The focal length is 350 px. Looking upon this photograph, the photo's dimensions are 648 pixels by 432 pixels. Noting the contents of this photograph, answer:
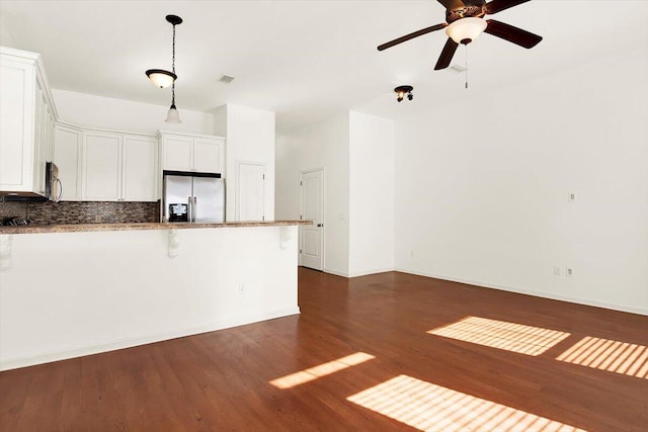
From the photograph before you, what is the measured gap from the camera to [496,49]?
4.10 metres

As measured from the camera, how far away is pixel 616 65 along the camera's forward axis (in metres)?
4.41

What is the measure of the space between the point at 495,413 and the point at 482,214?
4.22m

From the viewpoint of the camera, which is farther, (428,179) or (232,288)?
(428,179)

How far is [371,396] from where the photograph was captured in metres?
2.32

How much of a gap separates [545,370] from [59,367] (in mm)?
3799

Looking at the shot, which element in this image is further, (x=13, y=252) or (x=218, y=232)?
(x=218, y=232)

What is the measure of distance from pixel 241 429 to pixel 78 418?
3.27 feet

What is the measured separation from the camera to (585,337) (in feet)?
11.2

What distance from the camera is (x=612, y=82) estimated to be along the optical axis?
443cm

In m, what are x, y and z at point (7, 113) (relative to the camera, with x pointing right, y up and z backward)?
(-2.53, 0.82, -2.78)

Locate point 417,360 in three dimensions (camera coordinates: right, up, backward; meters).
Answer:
(0.78, -1.20, -2.89)

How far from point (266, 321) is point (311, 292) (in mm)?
1503

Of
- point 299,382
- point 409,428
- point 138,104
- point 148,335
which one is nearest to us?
point 409,428

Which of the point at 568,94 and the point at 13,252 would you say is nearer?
the point at 13,252

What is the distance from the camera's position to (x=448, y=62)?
3264 mm

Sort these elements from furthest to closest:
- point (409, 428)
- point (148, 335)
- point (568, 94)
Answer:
point (568, 94) > point (148, 335) > point (409, 428)

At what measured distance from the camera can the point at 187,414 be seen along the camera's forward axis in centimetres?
210

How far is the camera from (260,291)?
12.9ft

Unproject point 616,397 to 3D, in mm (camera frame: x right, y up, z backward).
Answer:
(1960, -1216, -2332)

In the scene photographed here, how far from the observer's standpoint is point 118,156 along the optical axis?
5457 millimetres

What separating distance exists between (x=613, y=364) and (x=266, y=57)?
15.3 ft

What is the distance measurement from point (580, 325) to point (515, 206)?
2.09 m
